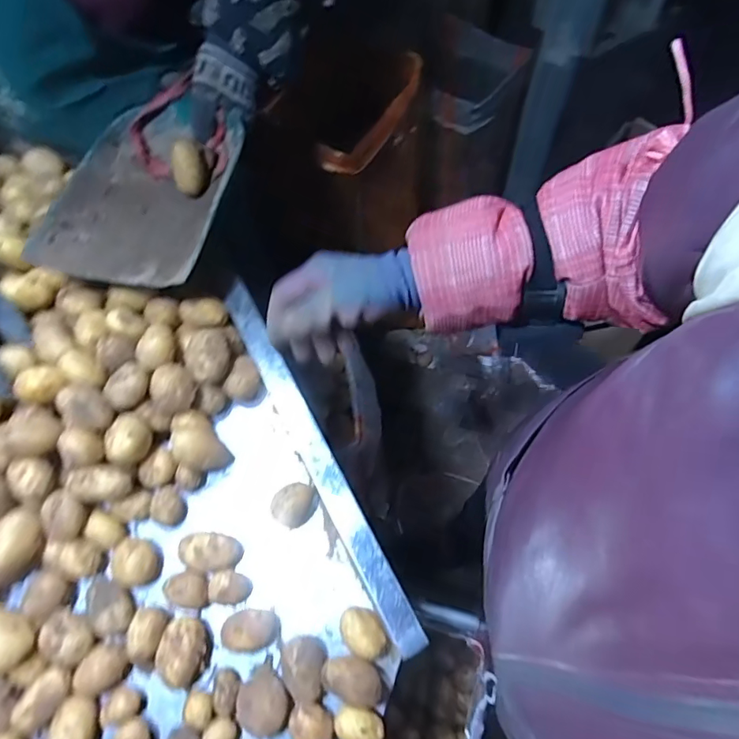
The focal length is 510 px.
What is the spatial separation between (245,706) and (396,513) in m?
0.774

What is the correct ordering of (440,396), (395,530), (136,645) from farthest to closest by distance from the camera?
(440,396) → (395,530) → (136,645)

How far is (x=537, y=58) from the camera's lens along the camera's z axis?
996 mm

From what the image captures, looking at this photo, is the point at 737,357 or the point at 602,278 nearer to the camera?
the point at 737,357

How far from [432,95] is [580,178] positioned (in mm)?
639

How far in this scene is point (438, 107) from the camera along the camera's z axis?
922mm

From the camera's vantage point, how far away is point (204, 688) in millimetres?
447

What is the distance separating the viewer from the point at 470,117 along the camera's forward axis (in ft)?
3.160

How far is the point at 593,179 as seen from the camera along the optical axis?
359mm

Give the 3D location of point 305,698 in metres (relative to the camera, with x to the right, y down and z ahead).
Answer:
(-0.052, 0.270, 0.417)

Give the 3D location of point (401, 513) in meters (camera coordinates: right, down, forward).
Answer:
(0.074, 0.333, 1.173)

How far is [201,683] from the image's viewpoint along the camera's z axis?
446 millimetres

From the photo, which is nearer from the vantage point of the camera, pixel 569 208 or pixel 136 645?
pixel 569 208

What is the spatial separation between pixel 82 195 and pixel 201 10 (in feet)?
0.757

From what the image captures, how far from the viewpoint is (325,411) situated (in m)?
0.792

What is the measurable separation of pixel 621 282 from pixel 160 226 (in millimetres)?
472

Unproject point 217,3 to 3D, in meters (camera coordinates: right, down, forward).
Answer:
(-0.154, -0.371, 0.514)

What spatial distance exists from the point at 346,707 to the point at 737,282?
0.414 meters

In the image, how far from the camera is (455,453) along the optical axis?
48.88 inches

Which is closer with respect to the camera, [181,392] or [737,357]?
[737,357]

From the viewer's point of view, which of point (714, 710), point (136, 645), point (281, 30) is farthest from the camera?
point (281, 30)

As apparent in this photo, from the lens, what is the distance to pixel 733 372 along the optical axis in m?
0.170

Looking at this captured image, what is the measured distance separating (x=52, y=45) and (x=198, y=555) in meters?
0.500
